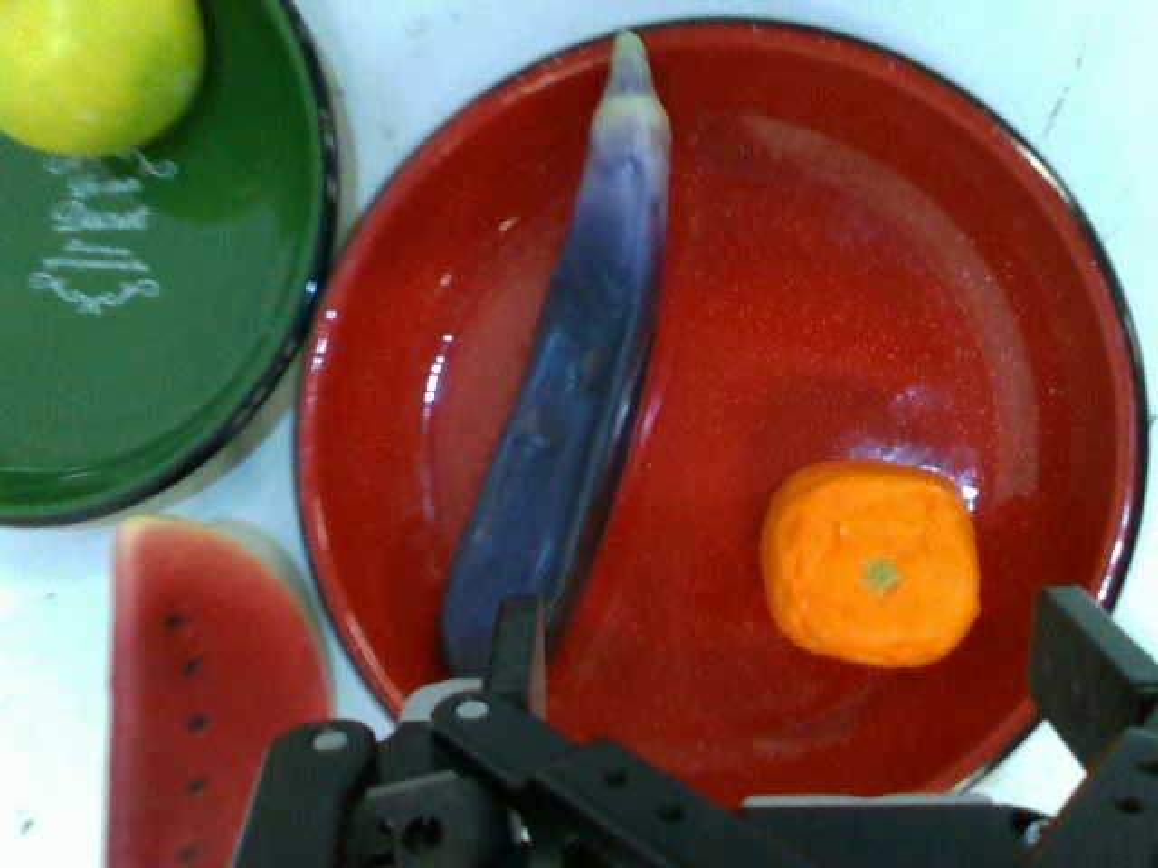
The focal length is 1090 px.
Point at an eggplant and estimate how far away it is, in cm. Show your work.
Position in the image: (561, 380)
Opposite edges: (531, 357), (643, 392)
Span in pixels = sqrt((643 - 531)**2 + (392 - 357)**2) = 117 px
Physical span ~ 3.5 cm
Distance from the camera = focal length * physical span / span in pixels = 1090 * 3.5 / 117 = 32.6 cm
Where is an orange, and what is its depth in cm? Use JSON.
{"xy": [874, 561], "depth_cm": 28.1}
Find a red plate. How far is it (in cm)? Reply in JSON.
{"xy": [1066, 324], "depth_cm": 30.6}
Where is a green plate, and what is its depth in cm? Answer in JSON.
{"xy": [165, 360], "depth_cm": 39.0}
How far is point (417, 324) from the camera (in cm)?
36.3
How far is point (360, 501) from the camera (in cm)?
35.3
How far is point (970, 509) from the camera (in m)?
0.324
